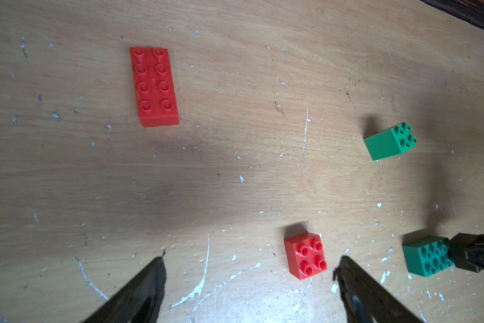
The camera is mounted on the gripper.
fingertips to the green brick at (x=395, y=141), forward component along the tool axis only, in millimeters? About 149 millimeters.
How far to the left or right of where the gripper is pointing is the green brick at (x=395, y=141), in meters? About 0.181 meters right.
